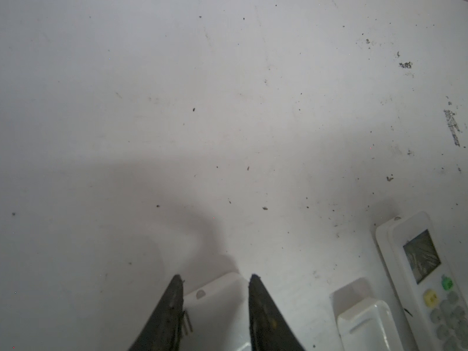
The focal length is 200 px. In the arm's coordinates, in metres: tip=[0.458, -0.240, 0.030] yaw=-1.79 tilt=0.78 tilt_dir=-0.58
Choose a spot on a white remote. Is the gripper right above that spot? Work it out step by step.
White remote: at (432, 300)
Spot straight below the gripper: (202, 276)
Error right in the image ≈ 0.166 m
Error up in the image ≈ -0.024 m
Image right, in the arm's axes = (cos(yaw), sin(yaw)) = (cos(-1.79), sin(-1.79)) = (-0.217, -0.976)
Image up, in the arm's axes = (-sin(yaw), cos(yaw)) = (0.976, -0.217)
Move = error right × image right + error up × image up = 0.166 × (-0.217, -0.976) + (-0.024) × (0.976, -0.217) = (-0.059, -0.157) m
Target = tip + move = (0.458, -0.240) + (-0.059, -0.157) = (0.399, -0.397) m
Distance to move = √((-0.059)² + (-0.157)²) = 0.168 m
Lined up (within 0.02 m)? 0.168 ≥ 0.02, so no
